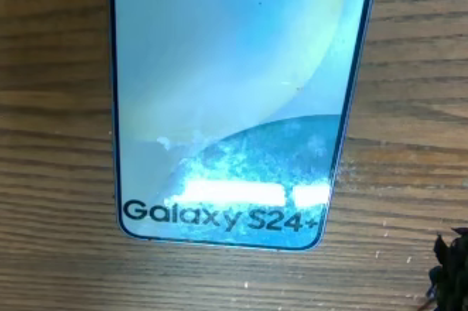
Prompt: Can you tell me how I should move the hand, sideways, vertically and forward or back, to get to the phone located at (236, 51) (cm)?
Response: 1.4 to the right, 2.6 up and 6.1 forward

